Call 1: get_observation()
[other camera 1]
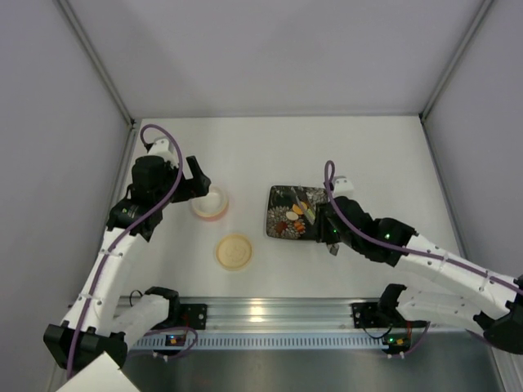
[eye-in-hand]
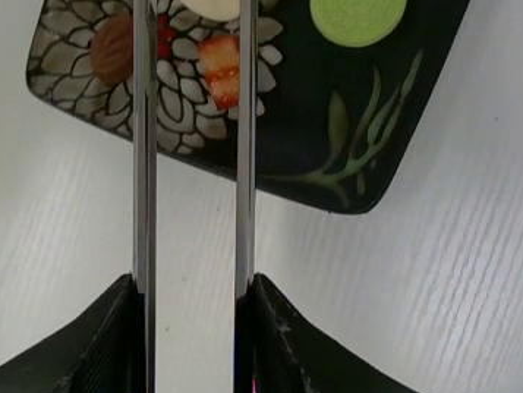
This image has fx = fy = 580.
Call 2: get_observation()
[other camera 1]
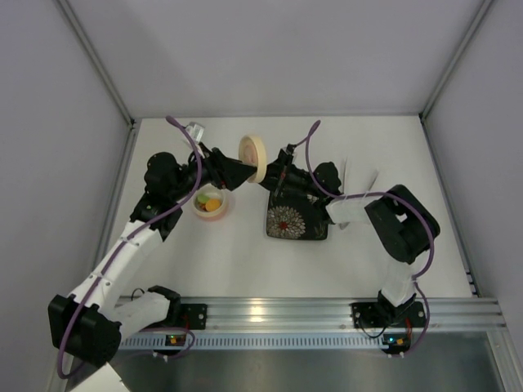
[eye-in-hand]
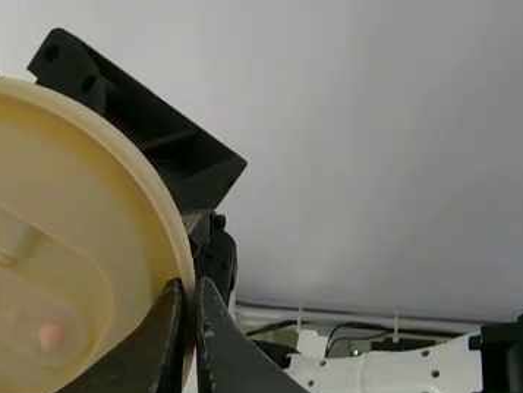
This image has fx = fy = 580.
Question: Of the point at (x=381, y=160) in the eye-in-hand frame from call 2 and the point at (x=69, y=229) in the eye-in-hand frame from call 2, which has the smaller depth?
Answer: The point at (x=69, y=229) in the eye-in-hand frame from call 2 is nearer the lens.

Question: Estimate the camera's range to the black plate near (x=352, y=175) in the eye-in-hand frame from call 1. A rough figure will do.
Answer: Around 271 millimeters.

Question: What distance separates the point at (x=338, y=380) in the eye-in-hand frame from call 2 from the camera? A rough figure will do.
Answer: About 517 millimeters from the camera.

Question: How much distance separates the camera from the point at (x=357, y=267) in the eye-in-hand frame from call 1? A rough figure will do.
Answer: It's about 295 millimeters away.

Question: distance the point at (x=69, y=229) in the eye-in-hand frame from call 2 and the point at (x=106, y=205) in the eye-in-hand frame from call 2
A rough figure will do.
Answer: Around 12 millimeters, point to point.

